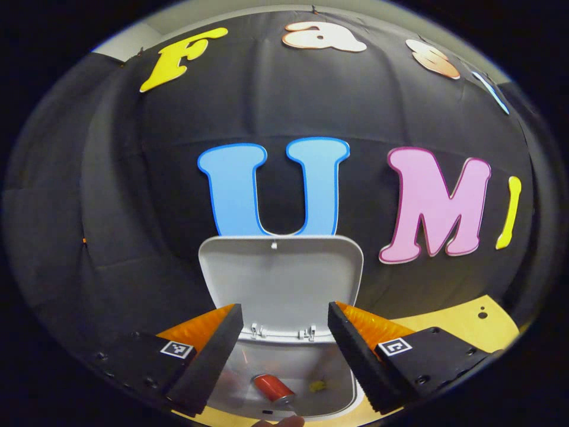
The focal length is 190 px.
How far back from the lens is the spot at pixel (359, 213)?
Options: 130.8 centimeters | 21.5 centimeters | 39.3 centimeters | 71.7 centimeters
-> 39.3 centimeters
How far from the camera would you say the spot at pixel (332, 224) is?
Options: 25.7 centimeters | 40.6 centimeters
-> 40.6 centimeters
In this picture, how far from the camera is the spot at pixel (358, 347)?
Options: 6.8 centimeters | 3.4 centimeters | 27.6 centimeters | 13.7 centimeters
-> 6.8 centimeters
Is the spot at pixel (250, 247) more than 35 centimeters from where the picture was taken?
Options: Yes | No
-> No
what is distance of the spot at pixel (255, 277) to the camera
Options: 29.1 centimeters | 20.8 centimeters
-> 20.8 centimeters
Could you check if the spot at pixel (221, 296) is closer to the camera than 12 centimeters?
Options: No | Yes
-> No
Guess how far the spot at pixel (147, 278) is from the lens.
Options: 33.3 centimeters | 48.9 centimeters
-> 48.9 centimeters
